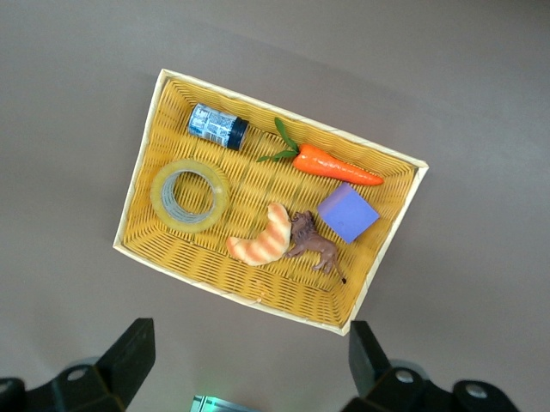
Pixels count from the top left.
(1) From which side should air be blown at the tape to move it away from the photo's middle, left or right?
(A) right (B) left
Solution: A
(2) Suppose the tape exactly fills one box and the yellow basket at x=284, y=287 exactly fills another. Which box holds the tape, the bigger box or the smaller box?
(A) the bigger box (B) the smaller box
Solution: B
(3) If a box is put right beside the tape on its left-hand side in the picture, is it horizontally closer to the toy carrot than the tape is?
(A) yes (B) no
Solution: B
